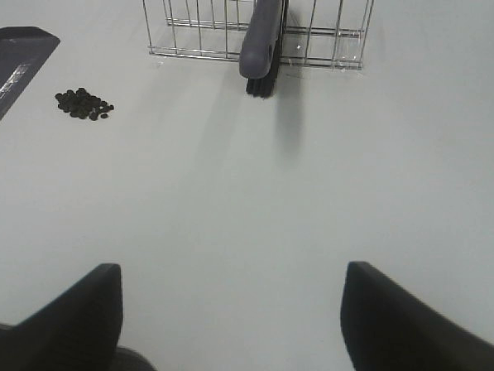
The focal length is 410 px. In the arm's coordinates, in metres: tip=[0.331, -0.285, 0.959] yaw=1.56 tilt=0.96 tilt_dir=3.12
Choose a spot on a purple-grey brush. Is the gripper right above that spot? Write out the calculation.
Purple-grey brush: at (263, 45)
Going straight down, the gripper lands: below the image
Offset right in the image: about 0.034 m
Offset up in the image: about 0.260 m
Image right, in the arm's axes = (cos(yaw), sin(yaw)) = (cos(1.56), sin(1.56)) = (0.011, 1.000)
Image up, in the arm's axes = (-sin(yaw), cos(yaw)) = (-1.000, 0.011)
Move = offset right * image right + offset up * image up = 0.034 * (0.011, 1.000) + 0.260 * (-1.000, 0.011) = (-0.260, 0.037) m
Target = tip + move = (0.331, -0.285) + (-0.260, 0.037) = (0.071, -0.248) m
Distance to move = sqrt((-0.260)^2 + 0.037^2) = 0.263 m
Lined up (within 0.02 m)? 0.263 >= 0.02, so no
